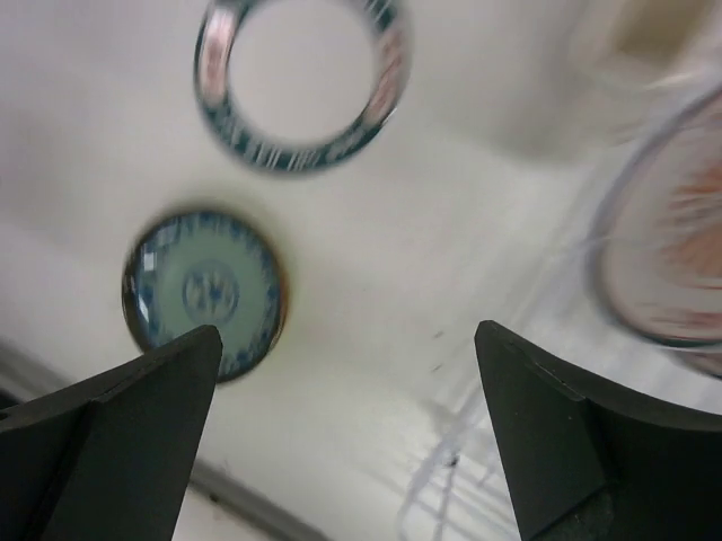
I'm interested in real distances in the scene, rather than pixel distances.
Any idea how far point [577, 356] is from point [702, 188]? 143 mm
What distance separates point [47, 71] from point [309, 132]? 251 mm
For this image, determine the depth of point [84, 383]. 95 mm
Check whether the distance from the camera to point [577, 356] exceeds 640 mm. No
Estimate the distance that separates point [178, 123] and point [581, 189]. 323 mm
What's the camera's distance to point [178, 123]? 371 mm
depth from camera for point [309, 132] 345 mm
